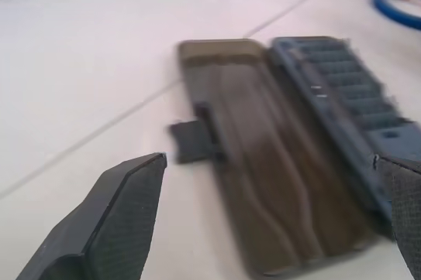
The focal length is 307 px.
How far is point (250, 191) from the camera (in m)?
0.187
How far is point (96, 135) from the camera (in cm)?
20.2
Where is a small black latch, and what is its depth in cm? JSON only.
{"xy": [193, 141], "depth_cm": 20.4}
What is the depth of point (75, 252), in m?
0.056
